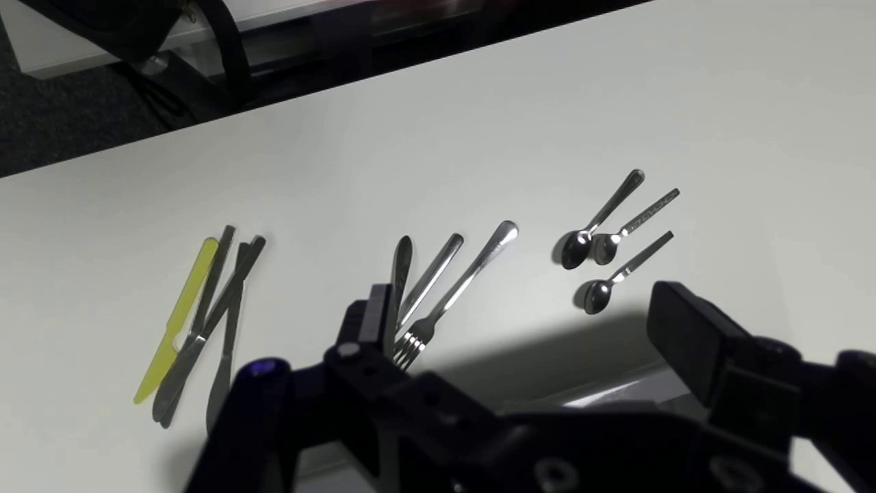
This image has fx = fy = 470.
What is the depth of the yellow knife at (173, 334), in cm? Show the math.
Physical span ≈ 17.5 cm
Endpoints: (146, 397), (216, 239)
Span in the image = √((216 - 146)² + (397 - 239)²) = 173 px
Depth = focal length × physical span / span in the image = 470 × 17.5 / 173 = 47.5 cm
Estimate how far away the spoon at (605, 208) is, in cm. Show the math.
Physical span ≈ 13.3 cm
Endpoints: (563, 266), (635, 169)
Span in the image = √((635 - 563)² + (266 - 169)²) = 121 px
Depth = focal length × physical span / span in the image = 470 × 13.3 / 121 = 51.7 cm
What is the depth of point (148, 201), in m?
0.459
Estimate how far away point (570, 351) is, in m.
0.515
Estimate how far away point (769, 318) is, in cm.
53.9
